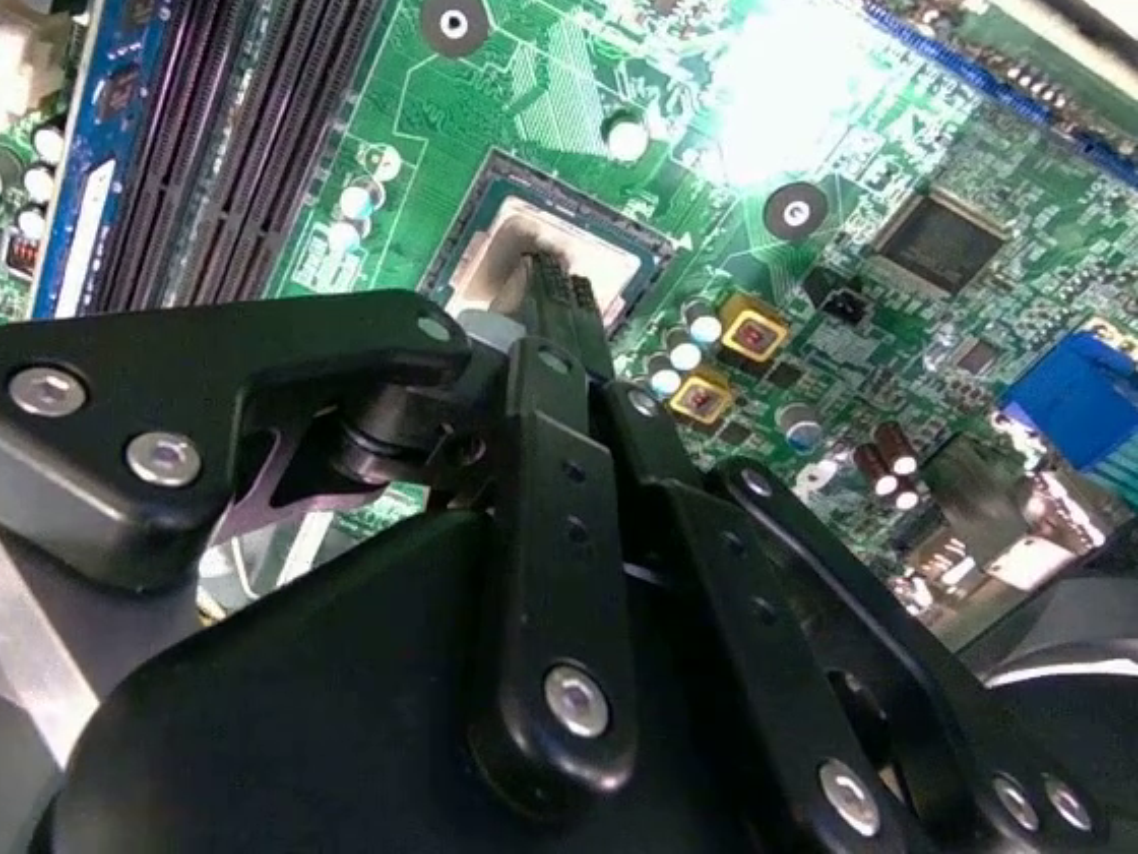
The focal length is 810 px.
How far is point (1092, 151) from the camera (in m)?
0.139
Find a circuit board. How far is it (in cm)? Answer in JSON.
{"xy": [679, 80], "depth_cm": 14.7}
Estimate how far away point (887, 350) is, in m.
0.174
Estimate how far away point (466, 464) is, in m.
0.112
